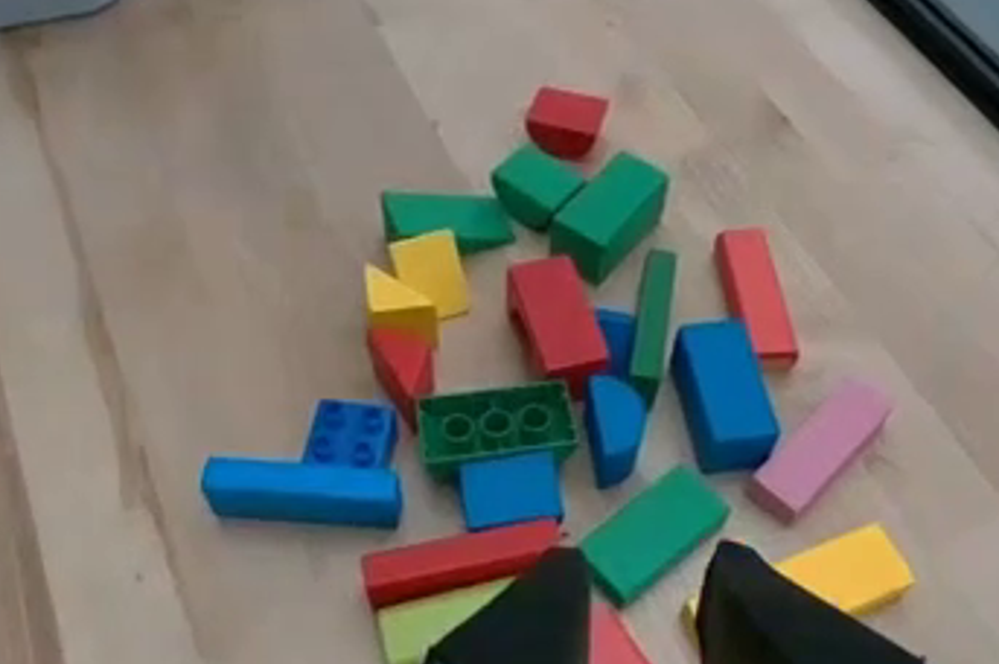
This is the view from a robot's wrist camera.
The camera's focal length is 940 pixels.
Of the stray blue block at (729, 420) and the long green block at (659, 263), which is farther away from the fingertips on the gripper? the long green block
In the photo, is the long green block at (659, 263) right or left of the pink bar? left
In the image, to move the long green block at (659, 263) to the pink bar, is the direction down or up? down
